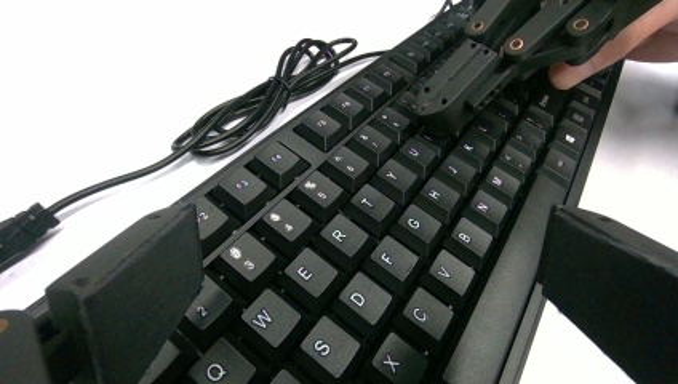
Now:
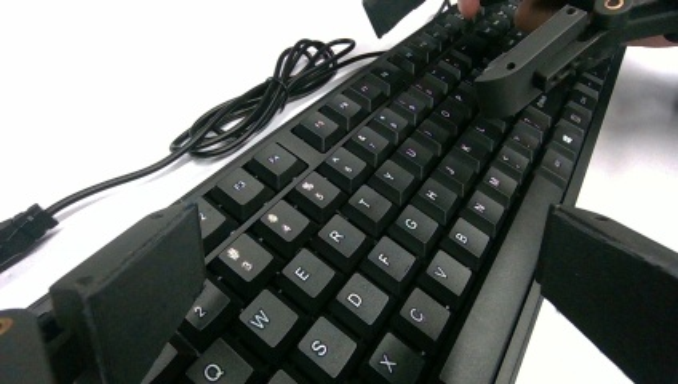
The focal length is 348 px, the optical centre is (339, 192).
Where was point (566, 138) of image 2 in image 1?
[569, 138]
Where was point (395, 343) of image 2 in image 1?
[398, 342]
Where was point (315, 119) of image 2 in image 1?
[317, 118]
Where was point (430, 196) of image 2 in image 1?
[434, 195]
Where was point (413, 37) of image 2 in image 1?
[415, 37]
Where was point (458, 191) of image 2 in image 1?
[461, 190]
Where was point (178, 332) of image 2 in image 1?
[179, 331]
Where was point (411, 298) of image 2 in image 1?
[414, 298]
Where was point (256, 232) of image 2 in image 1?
[259, 232]
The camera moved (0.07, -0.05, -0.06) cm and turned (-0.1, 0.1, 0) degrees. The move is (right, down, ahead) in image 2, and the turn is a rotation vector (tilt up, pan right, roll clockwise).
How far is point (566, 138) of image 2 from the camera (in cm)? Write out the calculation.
Same point in image 1: (569, 138)
Lens distortion: small
Corrected for the turn = (569, 138) rotated by (0.1, -0.1, 0) degrees = (568, 137)
Disparity in x = 568 - 566 = 2 px, too small to triangulate
Depth by eye ≈ 18.7 cm
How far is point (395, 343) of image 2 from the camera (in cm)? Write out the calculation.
Same point in image 1: (398, 342)
Lens distortion: small
Corrected for the turn = (398, 342) rotated by (0.1, -0.1, 0) degrees = (397, 341)
Disparity in x = 397 - 395 = 2 px, too small to triangulate
Depth by eye ≈ 10.8 cm
